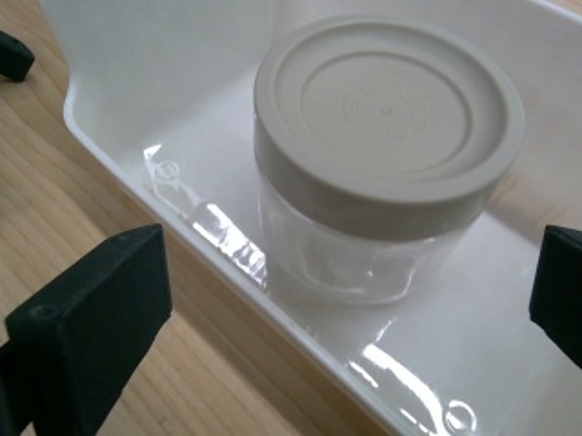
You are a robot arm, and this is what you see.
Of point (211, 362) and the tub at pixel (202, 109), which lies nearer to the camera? point (211, 362)
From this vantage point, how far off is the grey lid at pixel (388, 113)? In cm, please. 11.8
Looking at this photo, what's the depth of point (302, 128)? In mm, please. 111
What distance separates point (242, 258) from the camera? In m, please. 0.184
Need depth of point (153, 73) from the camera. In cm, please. 19.5
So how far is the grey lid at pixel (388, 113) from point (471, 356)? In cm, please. 11.0
